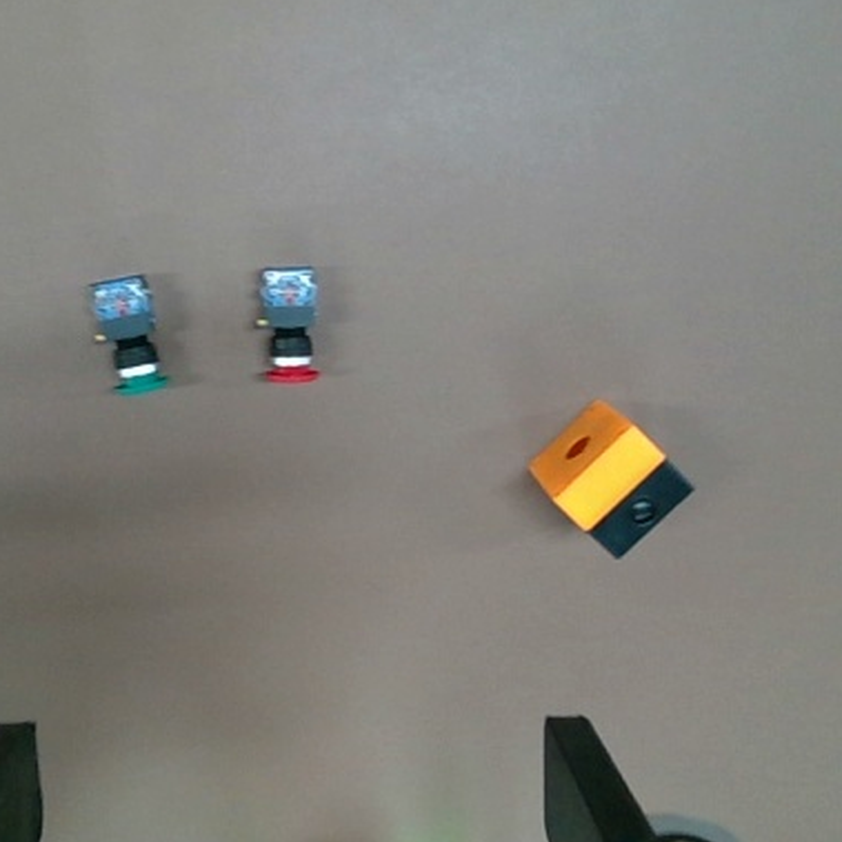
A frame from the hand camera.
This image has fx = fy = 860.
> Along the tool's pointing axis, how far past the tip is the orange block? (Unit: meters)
0.397 m
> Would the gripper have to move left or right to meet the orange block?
right
